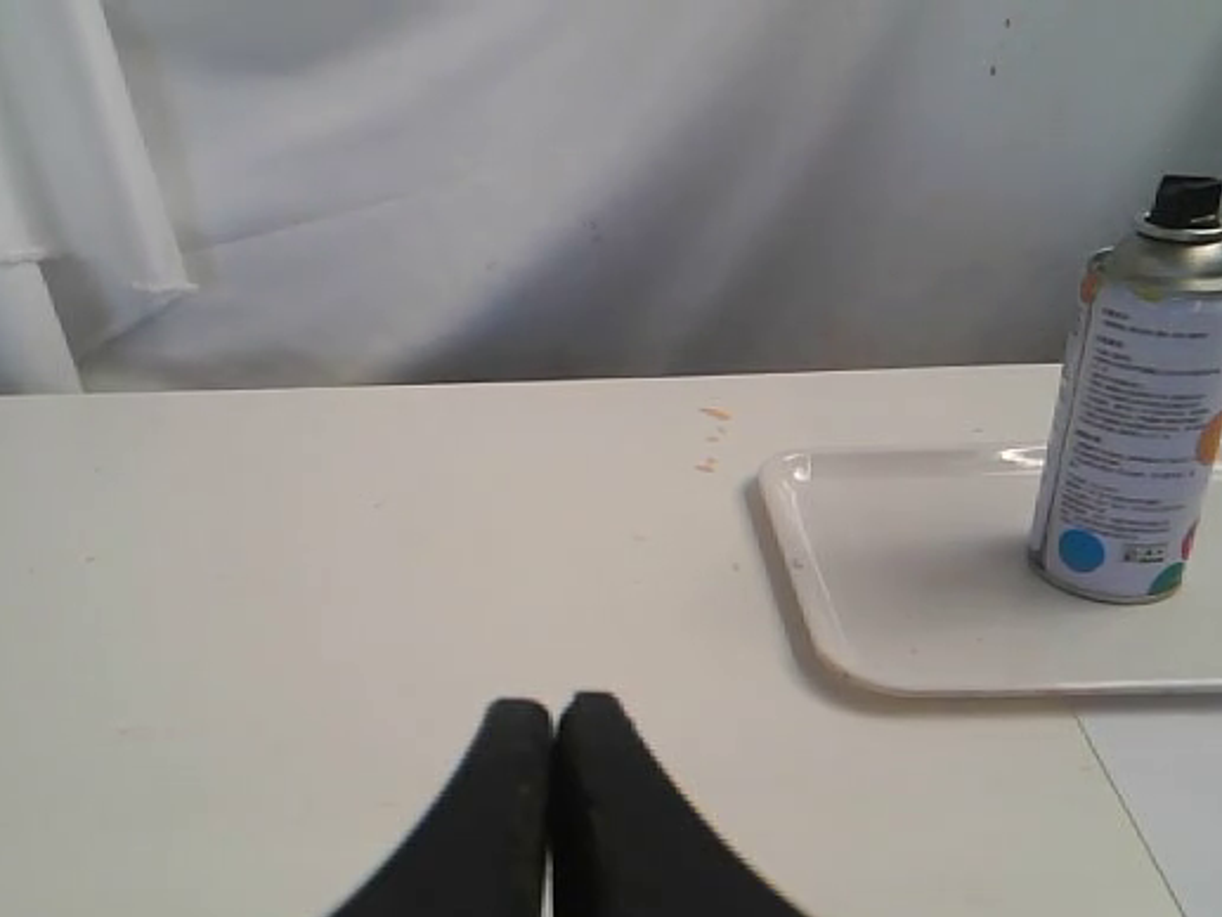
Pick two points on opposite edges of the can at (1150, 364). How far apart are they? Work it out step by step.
Real span ≈ 16.5 cm
Edge pixels: (1088, 597), (1201, 178)
Apparent span = √((1201 − 1088)² + (597 − 178)²) = 434 px
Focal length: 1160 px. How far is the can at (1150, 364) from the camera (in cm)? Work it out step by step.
Depth = focal length × real span ÷ apparent span = 1160 × 16.5 ÷ 434 = 44.1 cm
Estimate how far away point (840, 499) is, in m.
0.557
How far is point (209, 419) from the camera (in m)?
0.666
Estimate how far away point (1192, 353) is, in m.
0.420
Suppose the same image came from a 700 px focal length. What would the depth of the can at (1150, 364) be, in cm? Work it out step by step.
Depth = focal length × real span ÷ apparent span = 700 × 16.5 ÷ 434 = 26.6 cm
